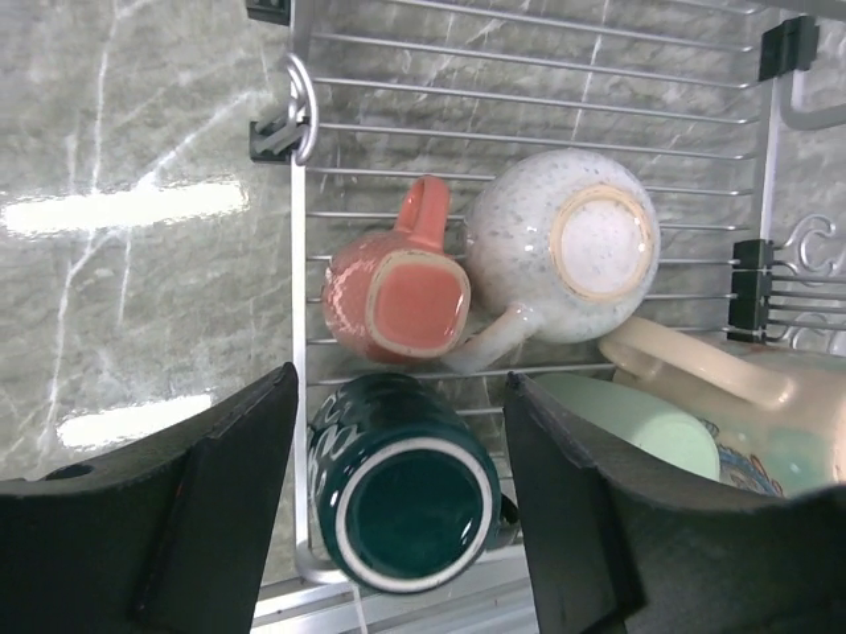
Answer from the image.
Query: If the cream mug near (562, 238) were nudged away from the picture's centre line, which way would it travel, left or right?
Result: right
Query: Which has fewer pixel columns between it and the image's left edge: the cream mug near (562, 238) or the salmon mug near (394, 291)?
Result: the salmon mug
